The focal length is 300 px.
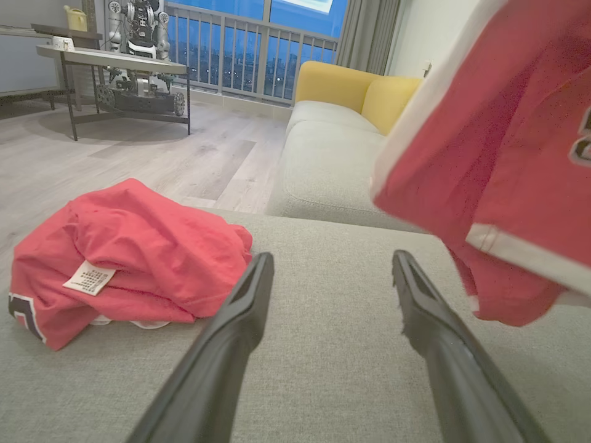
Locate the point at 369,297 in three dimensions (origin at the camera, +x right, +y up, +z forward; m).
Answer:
(0.080, -0.082, 0.320)

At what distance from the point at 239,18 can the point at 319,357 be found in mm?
3524

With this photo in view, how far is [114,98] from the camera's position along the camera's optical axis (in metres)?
2.23

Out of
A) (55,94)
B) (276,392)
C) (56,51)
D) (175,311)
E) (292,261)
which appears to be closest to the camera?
(276,392)

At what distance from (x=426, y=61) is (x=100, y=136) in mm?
2081

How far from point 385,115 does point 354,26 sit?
5.452 feet

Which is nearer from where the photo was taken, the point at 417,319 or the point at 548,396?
the point at 417,319

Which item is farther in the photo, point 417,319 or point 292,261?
point 292,261

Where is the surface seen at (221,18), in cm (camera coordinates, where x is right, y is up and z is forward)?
(-74.5, 204.0, 300.3)

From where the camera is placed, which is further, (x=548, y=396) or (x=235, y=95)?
(x=235, y=95)

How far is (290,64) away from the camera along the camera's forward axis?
3.13 metres

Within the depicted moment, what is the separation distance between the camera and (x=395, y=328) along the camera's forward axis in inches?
11.16

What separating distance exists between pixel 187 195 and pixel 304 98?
5.215 feet

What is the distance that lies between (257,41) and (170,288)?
11.174 feet

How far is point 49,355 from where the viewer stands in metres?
0.24

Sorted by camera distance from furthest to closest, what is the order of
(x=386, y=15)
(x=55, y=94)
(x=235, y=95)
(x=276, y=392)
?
1. (x=235, y=95)
2. (x=386, y=15)
3. (x=55, y=94)
4. (x=276, y=392)

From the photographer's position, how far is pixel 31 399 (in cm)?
21.1

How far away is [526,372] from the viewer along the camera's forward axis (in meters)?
0.25

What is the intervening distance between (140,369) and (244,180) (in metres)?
1.33

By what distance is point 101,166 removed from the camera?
143.1cm

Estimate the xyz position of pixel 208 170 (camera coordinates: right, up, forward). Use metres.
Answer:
(-0.442, 0.264, 1.585)

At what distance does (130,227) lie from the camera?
0.28 metres

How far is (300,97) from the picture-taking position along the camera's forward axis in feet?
8.18
